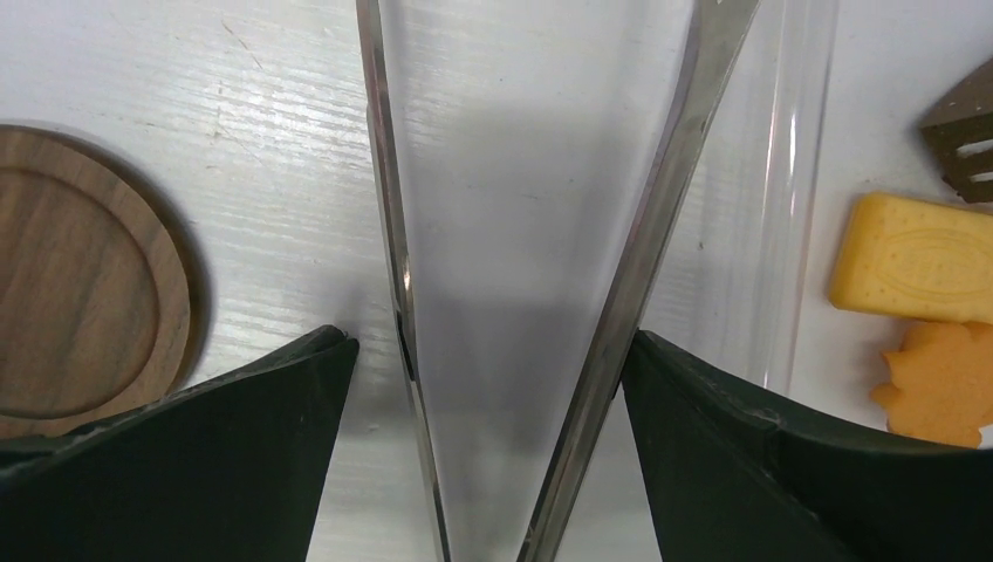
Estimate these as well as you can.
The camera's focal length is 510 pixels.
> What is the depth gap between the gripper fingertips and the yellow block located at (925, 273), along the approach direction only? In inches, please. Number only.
0.6
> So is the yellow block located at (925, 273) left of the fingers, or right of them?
right
